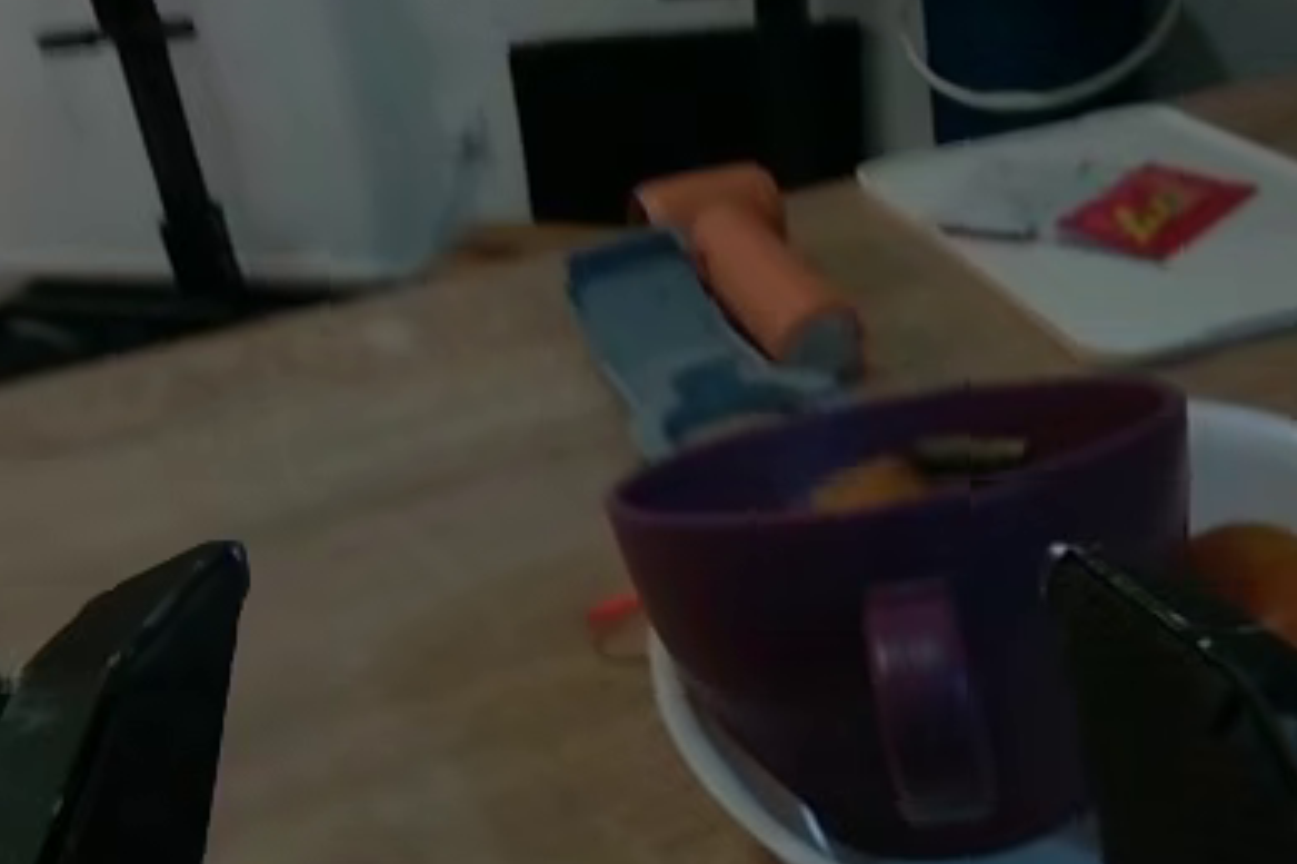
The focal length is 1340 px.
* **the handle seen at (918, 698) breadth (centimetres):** 1.3
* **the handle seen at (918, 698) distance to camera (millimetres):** 173
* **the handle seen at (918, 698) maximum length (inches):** 1.3
